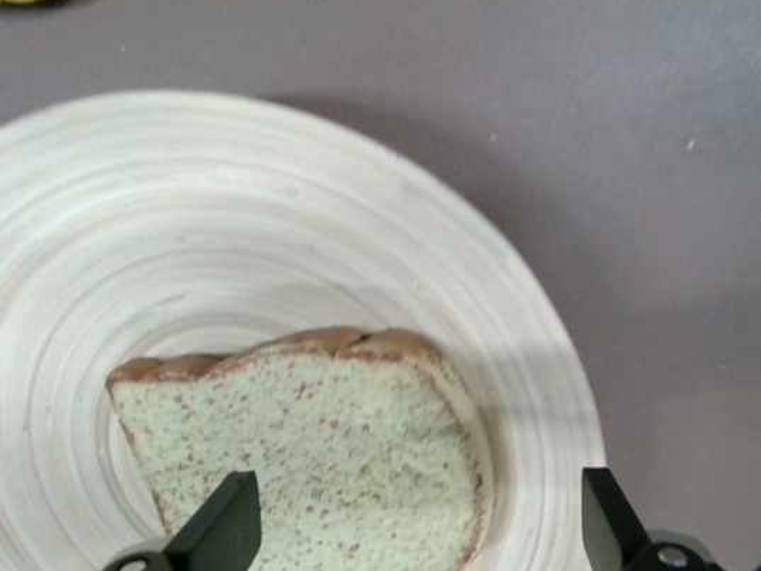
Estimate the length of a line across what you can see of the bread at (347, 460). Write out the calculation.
Actual size ≈ 13.7 cm
Opposite edges: (153, 493), (487, 438)
Size in pixels = √((487 - 153)² + (493 - 438)²) = 338 px
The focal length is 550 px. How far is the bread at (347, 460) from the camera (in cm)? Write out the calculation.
Depth = focal length · actual size / size in pixels = 550 · 13.7 / 338 = 22.3 cm
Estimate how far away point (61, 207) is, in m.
0.203
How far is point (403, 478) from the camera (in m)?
0.210
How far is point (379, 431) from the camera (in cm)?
20.6
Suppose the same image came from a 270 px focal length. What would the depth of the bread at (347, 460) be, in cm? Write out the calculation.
Depth = focal length · actual size / size in pixels = 270 · 13.7 / 338 = 10.9 cm
